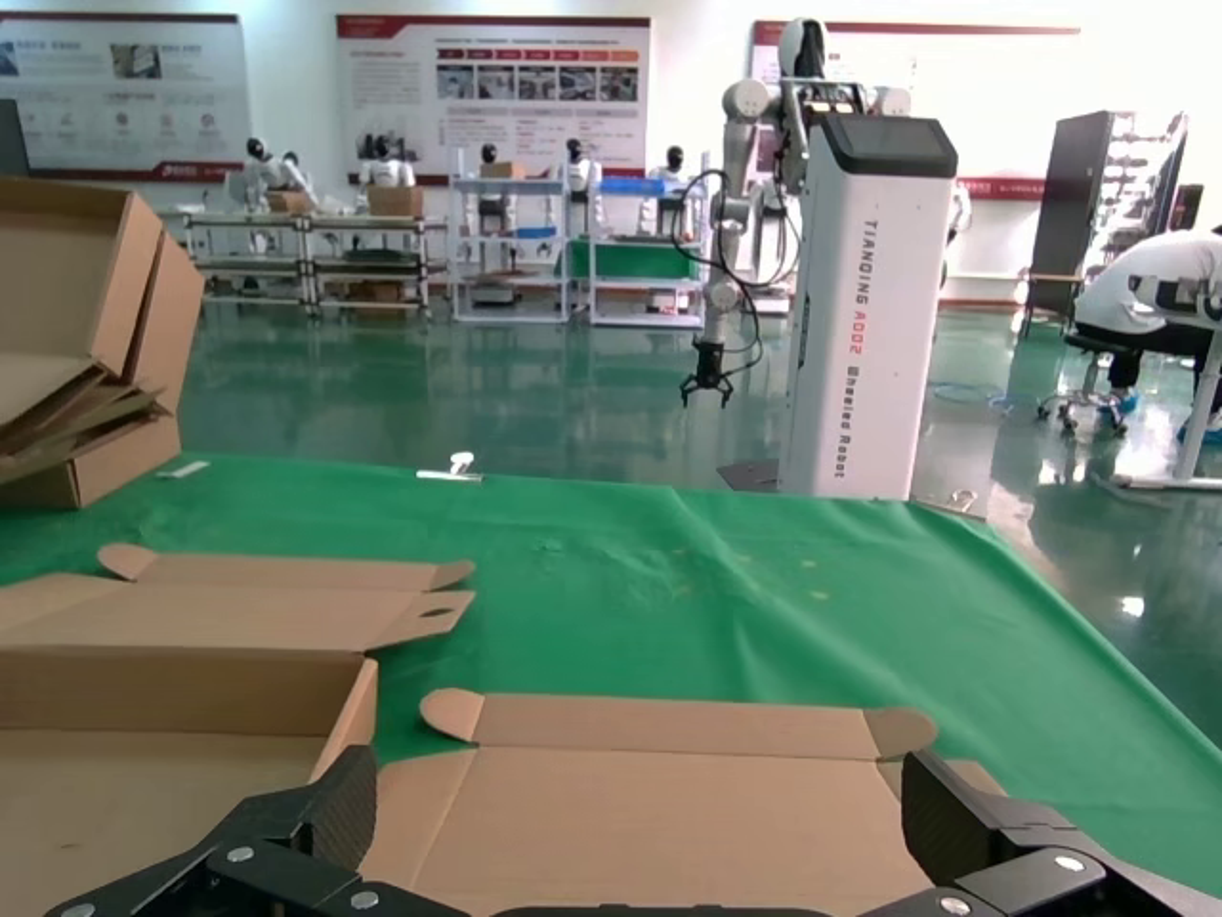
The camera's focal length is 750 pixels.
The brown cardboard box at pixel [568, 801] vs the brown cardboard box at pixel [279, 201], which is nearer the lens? The brown cardboard box at pixel [568, 801]
